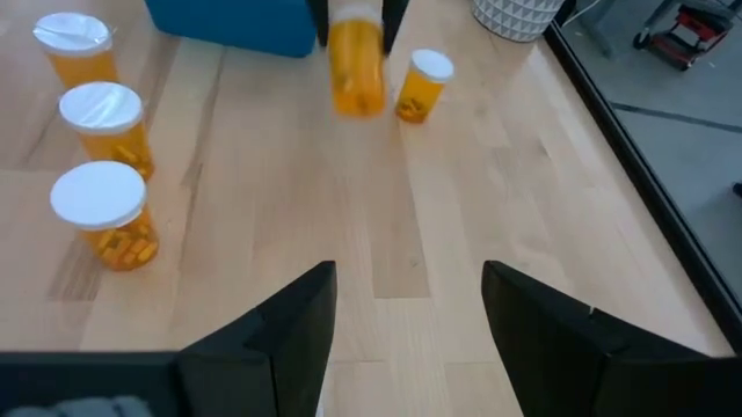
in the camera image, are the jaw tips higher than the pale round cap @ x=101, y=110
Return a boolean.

False.

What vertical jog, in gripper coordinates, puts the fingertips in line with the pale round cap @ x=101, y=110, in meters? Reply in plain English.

The TCP, moving up or down in the tool frame to center on the pale round cap @ x=101, y=110, needs to go 0.032 m up.

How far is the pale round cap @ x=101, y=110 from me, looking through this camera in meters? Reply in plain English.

The camera sees the pale round cap @ x=101, y=110 at a depth of 0.241 m.

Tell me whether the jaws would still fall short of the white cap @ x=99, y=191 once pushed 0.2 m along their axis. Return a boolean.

false

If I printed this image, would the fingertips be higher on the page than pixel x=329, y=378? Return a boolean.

True.

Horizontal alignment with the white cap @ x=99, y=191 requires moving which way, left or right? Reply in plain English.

In the photo, the white cap @ x=99, y=191 is found to the left of the gripper.

